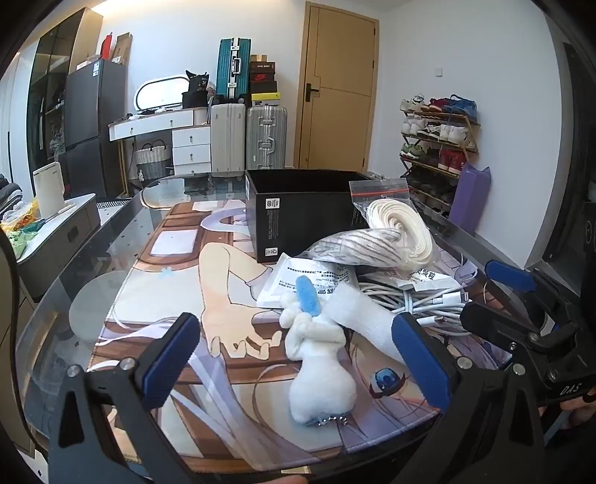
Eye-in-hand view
Where in the image can you see the anime-print mat?
Answer:
[231, 395]
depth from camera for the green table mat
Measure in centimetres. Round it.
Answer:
Not in view.
dist the point at [259, 273] to the point at [348, 75]? Measure in centimetres. Round it.
Answer:
272cm.
Is the shoe rack nearer than 300cm to the camera or not?
Answer:
Yep.
Which is closer: the white plush toy, the point at [315, 115]?
Answer:
The white plush toy.
From this vantage point, how far off is the point at [277, 123]? Measure in centimetres. Round it.
Answer:
173cm.
